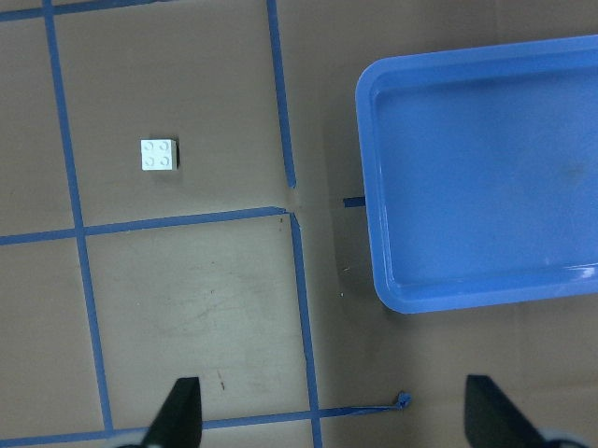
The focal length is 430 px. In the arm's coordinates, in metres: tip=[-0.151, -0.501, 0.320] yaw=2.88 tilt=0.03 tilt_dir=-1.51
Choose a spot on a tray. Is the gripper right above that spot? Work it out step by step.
Tray: at (478, 137)
Where the gripper would land: (315, 252)
Error right in the picture ≈ 0.180 m
Error up in the picture ≈ 0.126 m
Picture right, in the arm's axes = (cos(yaw), sin(yaw)) = (cos(2.88), sin(2.88)) = (-0.966, 0.259)
Picture up, in the arm's axes = (-sin(yaw), cos(yaw)) = (-0.259, -0.966)
Move = error right × picture right + error up × picture up = 0.180 × (-0.966, 0.259) + 0.126 × (-0.259, -0.966) = (-0.207, -0.075) m
Target = tip + move = (-0.151, -0.501) + (-0.207, -0.075) = (-0.358, -0.576) m
Distance to move = √((-0.207)² + (-0.075)²) = 0.220 m
Lined up (within 0.02 m)? 0.220 ≥ 0.02, so no
